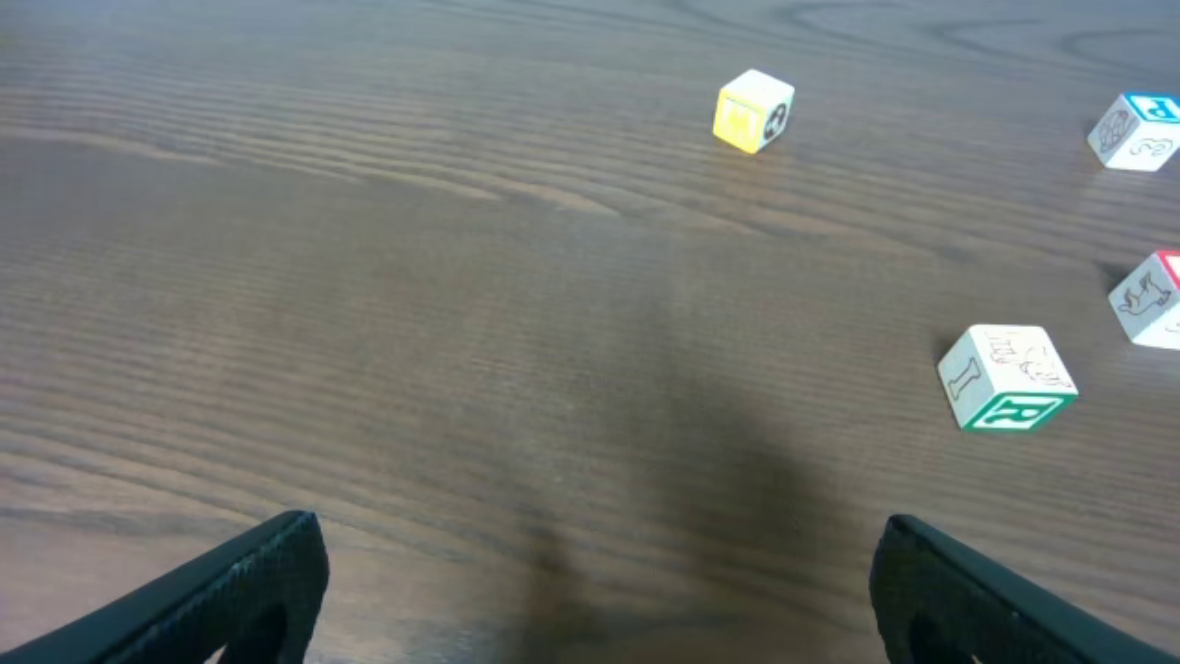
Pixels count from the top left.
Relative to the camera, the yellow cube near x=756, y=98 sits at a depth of 0.32 m.
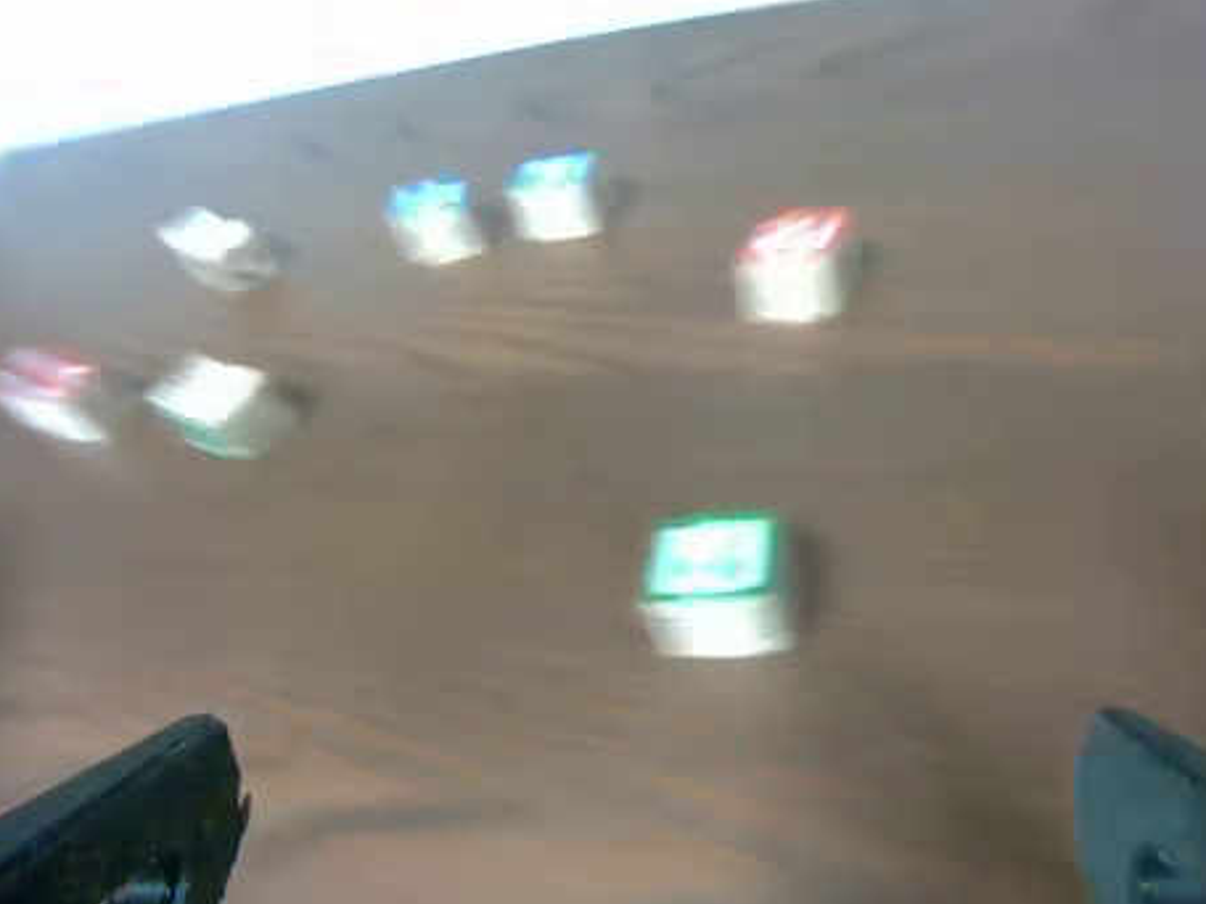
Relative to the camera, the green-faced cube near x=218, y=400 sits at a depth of 0.37 m.
